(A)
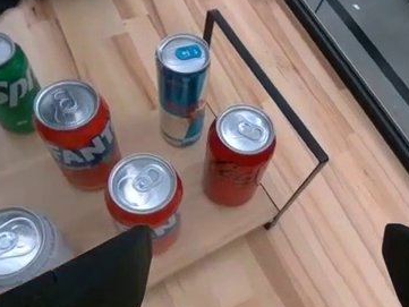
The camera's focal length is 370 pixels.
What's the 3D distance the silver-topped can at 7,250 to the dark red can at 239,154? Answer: About 19.5 centimeters.
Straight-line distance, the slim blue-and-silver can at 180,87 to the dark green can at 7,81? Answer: About 19.7 centimeters.
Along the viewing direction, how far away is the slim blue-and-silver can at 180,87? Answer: About 37.2 centimeters.
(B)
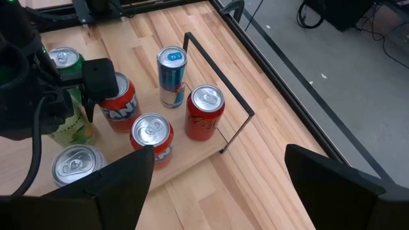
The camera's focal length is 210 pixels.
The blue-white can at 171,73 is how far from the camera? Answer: About 36.3 centimeters.
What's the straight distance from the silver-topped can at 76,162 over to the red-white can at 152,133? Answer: About 10.4 centimeters.
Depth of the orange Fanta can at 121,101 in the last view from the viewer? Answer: About 32.9 centimeters.
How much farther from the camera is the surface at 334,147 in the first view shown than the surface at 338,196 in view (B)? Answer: 46.9 centimeters.
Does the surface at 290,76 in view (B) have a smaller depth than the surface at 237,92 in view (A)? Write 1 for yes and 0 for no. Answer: 0
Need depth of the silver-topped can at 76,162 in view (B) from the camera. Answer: About 26.9 centimeters.
